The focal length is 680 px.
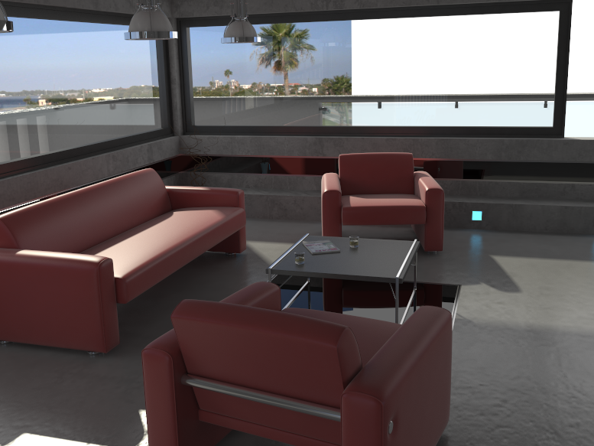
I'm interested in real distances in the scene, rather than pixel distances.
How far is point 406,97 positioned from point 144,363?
228 inches

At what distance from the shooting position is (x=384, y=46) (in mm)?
8010

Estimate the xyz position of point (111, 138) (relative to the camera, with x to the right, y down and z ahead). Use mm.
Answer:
(-2090, -946, 7582)

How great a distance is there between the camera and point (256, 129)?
8.66 m

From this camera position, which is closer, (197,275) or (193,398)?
(193,398)

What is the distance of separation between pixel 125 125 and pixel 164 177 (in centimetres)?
94

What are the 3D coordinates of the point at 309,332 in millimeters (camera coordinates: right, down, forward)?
(51, 428, 2664)

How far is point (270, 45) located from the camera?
27.6ft

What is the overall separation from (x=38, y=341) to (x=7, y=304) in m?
0.33

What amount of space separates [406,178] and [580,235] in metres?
1.94

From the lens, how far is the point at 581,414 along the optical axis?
3.70 metres

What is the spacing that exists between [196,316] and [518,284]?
12.1 ft

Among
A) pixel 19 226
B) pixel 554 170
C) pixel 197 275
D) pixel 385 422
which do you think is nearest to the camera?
pixel 385 422

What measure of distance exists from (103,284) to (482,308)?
282 cm

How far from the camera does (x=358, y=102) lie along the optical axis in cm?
825

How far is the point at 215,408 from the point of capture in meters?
3.15

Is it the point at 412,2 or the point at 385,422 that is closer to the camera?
the point at 385,422

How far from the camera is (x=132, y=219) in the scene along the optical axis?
6103 millimetres

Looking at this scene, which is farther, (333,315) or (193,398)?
(333,315)

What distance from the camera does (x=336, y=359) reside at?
2.63 m

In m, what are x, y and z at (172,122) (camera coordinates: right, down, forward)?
(-1.63, -1.31, 8.81)

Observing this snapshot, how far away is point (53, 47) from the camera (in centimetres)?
654

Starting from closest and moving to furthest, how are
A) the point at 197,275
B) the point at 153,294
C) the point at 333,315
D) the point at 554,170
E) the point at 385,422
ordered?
1. the point at 385,422
2. the point at 333,315
3. the point at 153,294
4. the point at 197,275
5. the point at 554,170
